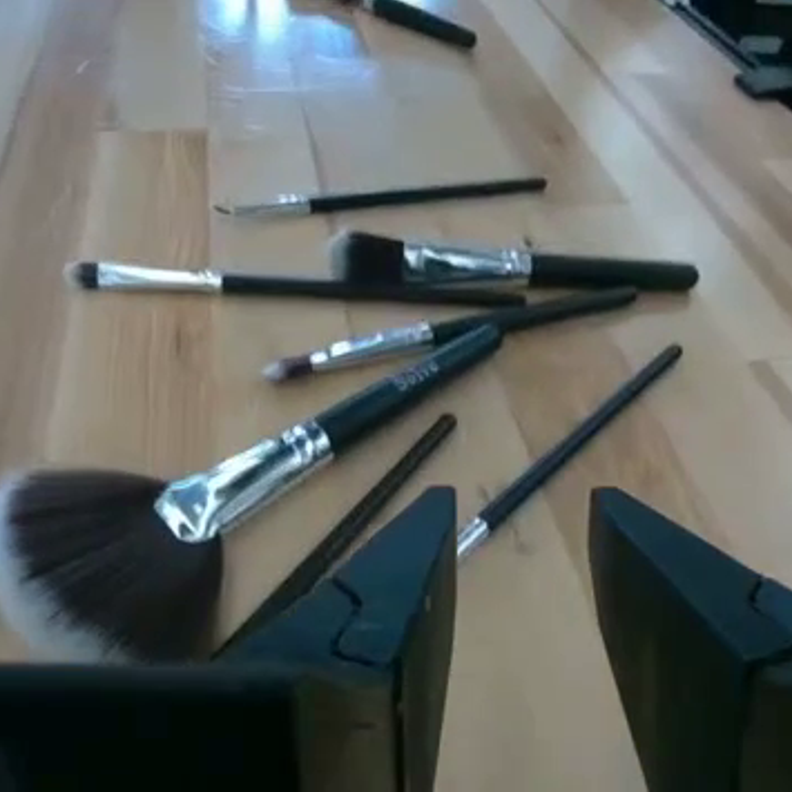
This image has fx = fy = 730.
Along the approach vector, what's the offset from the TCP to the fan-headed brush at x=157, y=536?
Around 2.2 in
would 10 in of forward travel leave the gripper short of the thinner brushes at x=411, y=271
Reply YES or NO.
NO
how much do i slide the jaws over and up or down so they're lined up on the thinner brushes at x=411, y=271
Left: 1.1 in; up: 0.4 in
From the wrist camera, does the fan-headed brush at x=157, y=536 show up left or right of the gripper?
Left
